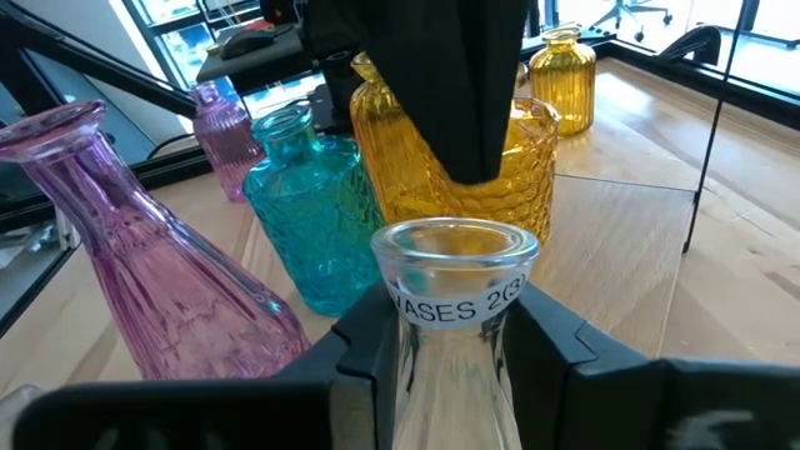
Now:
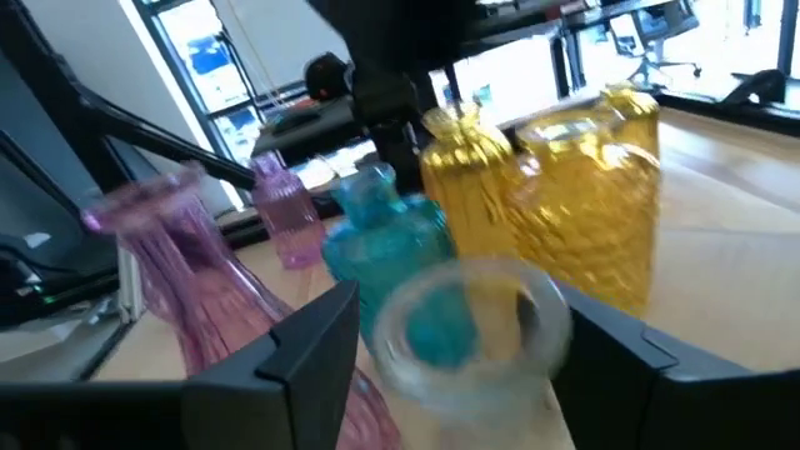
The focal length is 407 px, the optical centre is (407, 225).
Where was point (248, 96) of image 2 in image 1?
[198, 9]
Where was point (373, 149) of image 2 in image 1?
[323, 81]
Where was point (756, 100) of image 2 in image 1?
[691, 57]
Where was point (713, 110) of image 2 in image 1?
[651, 64]
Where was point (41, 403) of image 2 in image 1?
on the gripper
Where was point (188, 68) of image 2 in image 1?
out of view
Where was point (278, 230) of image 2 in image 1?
[221, 162]
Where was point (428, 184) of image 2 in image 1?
[354, 125]
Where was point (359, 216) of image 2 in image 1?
[279, 155]
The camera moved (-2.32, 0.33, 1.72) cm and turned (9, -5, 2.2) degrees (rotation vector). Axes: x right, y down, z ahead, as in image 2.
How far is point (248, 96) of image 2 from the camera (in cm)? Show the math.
Same point in image 1: (198, 9)
Lens distortion: small
Without the rotation = (198, 9) rotated by (-9, 5, -2.2) degrees = (246, 98)
Disparity in x = 246 - 248 = -2 px, too small to triangulate
Depth ≈ 310.0 cm
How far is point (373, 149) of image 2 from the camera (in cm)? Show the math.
Same point in image 1: (323, 81)
Lens distortion: small
Without the rotation = (323, 81) rotated by (-9, 5, -2.2) degrees = (358, 154)
Disparity in x = 358 - 373 = -15 px
Pixels from centre = 358 - 407 = -49 px
Depth = (focal length * move right - pixels from centre * move ahead) / disparity = (407 * (-2.32) - (-49) * 1.72) / (-15) = (-944.24 - (-84.28)) / (-15) = -859.96 / (-15) = 57.3 cm
